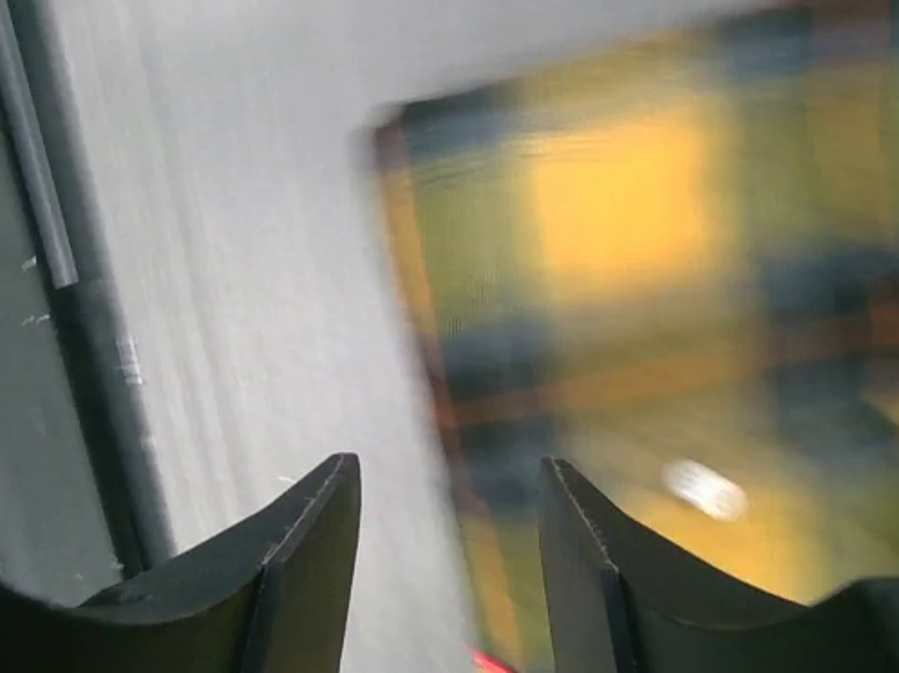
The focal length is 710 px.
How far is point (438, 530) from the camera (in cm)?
26.9
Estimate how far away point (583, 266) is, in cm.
19.7
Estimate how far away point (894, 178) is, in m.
0.18
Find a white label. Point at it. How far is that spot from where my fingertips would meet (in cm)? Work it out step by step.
Where the fingertips would meet: pixel (445, 475), depth ≈ 14.9 cm
White label: pixel (691, 482), depth ≈ 20.0 cm
Ahead = object depth − fingertip depth = 20.0 − 14.9 = 5.1 cm
Right of the fingertips ≈ 6.9 cm
Down from the fingertips ≈ 0.8 cm
Distance = √(ahead² + right² + down²) = √(5.1² + 6.9² + 0.8²) = 8.6 cm
